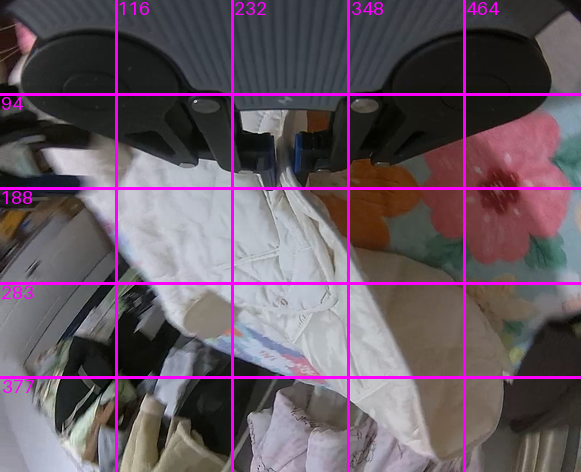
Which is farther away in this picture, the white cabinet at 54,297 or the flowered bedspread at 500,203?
I'd go with the white cabinet.
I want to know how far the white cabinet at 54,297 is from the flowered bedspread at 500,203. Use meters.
Roughly 3.371 meters in a straight line.
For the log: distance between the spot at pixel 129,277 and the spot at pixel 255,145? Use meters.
2.516 meters or so.
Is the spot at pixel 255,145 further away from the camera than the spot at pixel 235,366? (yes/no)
No.
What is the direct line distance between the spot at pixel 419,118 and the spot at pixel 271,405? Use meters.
They're about 1.220 meters apart.
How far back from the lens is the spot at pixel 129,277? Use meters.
2.164 meters or so.
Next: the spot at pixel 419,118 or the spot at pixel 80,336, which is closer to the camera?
The spot at pixel 419,118 is closest.
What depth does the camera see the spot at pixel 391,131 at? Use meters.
The camera is 0.073 meters from the spot at pixel 391,131.
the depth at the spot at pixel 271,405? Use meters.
1.029 meters or so.
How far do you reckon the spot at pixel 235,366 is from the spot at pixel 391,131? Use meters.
It's about 1.223 meters.
